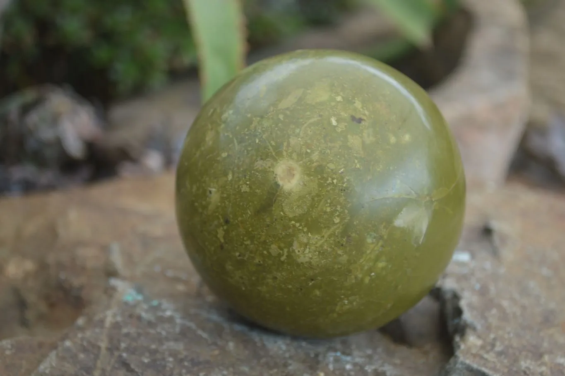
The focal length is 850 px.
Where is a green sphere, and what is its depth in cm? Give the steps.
Location: (320, 194)
Edges: (178, 167), (462, 219)
Size in pixels = √((462 - 178)² + (219 - 167)²) = 289 px
Physical size ≈ 6.5 cm
Distance = focal length × physical size / size in pixels = 850 × 6.5 / 289 = 19.1 cm
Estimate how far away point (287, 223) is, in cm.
18.6
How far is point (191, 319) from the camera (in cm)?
22.0
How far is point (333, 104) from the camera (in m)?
0.189
